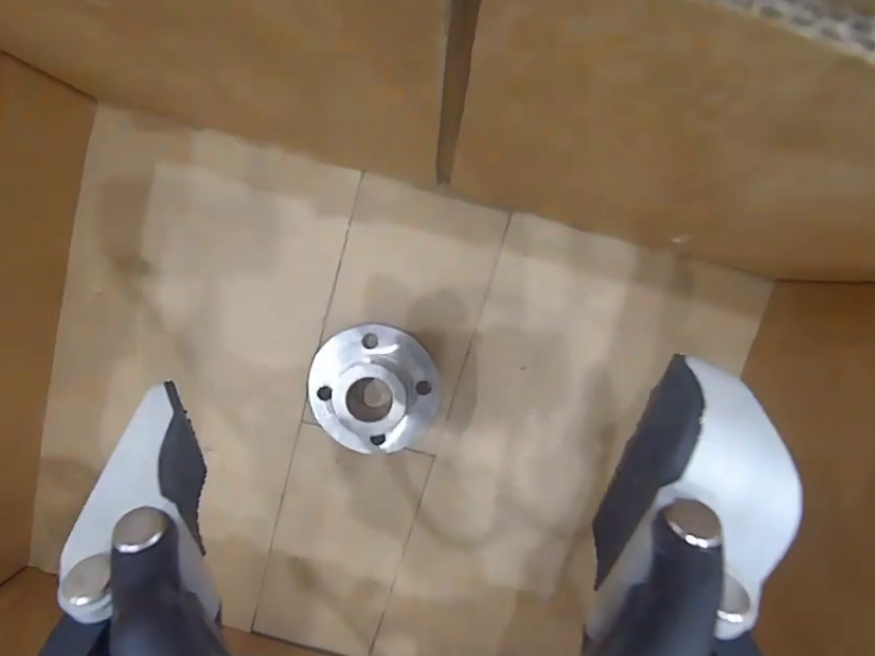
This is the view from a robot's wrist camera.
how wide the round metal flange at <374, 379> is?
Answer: Approx. 0.055 m.
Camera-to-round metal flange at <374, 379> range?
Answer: Approx. 0.216 m.
